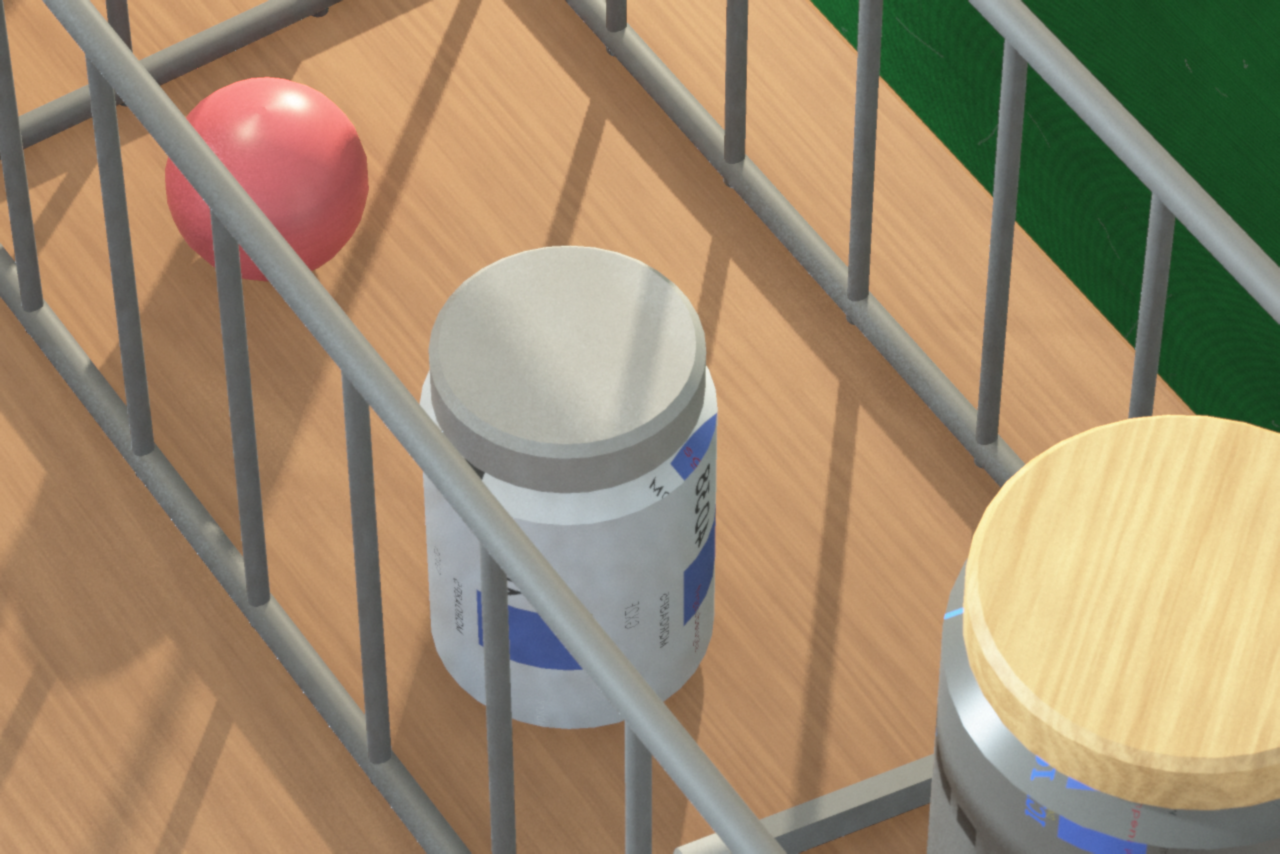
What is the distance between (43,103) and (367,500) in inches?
9.09

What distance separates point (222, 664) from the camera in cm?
113.2

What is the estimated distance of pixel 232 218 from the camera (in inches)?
40.36

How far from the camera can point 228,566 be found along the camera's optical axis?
3.733 ft

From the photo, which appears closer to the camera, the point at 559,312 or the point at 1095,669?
the point at 1095,669

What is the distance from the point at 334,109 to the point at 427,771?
15.9cm

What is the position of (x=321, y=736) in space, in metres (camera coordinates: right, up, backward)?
(-0.067, -0.065, -1.120)

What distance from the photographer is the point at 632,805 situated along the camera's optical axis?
0.98 metres

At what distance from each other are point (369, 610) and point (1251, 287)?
18.7 centimetres

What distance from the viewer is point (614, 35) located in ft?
4.05

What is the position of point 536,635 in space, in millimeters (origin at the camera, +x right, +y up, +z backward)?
(-21, -42, -1090)

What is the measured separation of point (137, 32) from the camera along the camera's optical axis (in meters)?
1.25

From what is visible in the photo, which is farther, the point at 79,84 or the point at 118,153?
the point at 79,84

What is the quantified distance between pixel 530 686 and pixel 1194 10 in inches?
23.68

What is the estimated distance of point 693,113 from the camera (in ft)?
4.00

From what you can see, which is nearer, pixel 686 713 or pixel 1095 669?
pixel 1095 669

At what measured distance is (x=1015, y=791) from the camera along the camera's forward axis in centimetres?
95.3
